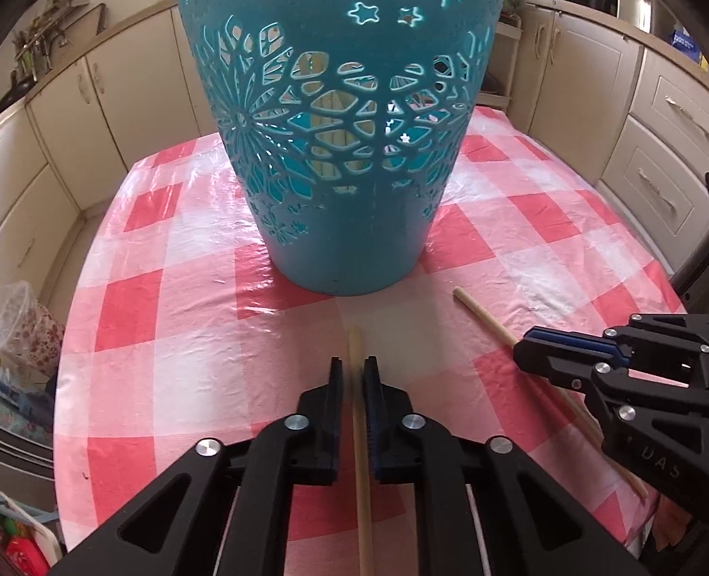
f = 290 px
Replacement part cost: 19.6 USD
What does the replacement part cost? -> 19.6 USD
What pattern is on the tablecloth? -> Red and white checks
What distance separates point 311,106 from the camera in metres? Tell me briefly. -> The photo places point 311,106 at a depth of 0.07 meters.
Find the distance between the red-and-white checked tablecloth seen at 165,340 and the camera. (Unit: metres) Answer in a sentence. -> The camera depth at the red-and-white checked tablecloth seen at 165,340 is 0.14 meters.
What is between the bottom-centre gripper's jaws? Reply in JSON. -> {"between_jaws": "thin wooden stick"}
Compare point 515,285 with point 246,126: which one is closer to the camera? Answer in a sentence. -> In this photo, of point 515,285 and point 246,126, the one closer to the camera is point 246,126.
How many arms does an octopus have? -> Eight
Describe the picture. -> Two black grippers reach over a table with a red-and-white checked cloth, where there are two thin wooden sticks and a teal basket with cut-out patterns, in a kitchen with cream cabinets.
